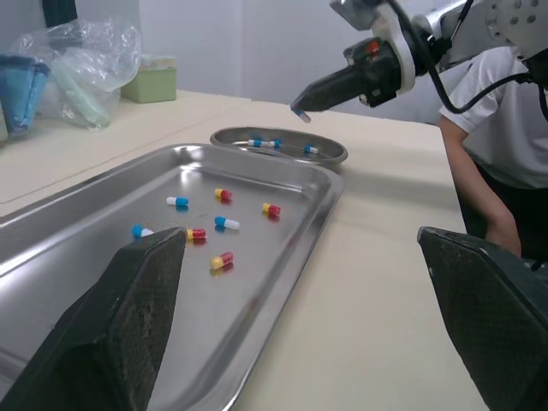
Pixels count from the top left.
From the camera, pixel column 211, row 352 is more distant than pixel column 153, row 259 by 103 mm.
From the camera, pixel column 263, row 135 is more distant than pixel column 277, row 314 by 311 mm.
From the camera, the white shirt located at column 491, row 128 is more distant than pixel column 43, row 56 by 332 mm.
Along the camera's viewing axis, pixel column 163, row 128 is 525 mm out.
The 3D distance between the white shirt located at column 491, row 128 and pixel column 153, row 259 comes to 1007 mm.
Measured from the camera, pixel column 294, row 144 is 481 mm away.
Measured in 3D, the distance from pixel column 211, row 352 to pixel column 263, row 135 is 358 mm.
